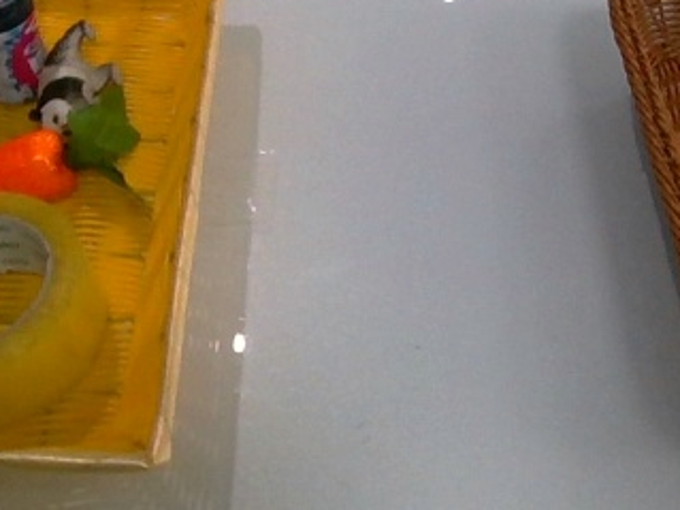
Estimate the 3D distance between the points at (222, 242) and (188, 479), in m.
0.14
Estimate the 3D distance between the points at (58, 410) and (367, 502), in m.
0.16
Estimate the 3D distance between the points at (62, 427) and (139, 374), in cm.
4.8
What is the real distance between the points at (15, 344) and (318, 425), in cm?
15.1
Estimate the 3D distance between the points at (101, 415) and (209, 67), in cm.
20.7
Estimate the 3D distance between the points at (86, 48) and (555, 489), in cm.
41.4
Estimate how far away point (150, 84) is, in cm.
56.8
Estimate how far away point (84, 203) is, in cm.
50.1
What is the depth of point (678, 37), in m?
0.58
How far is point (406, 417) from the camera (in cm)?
43.2
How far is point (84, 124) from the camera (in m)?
0.50
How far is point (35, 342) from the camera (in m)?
0.39
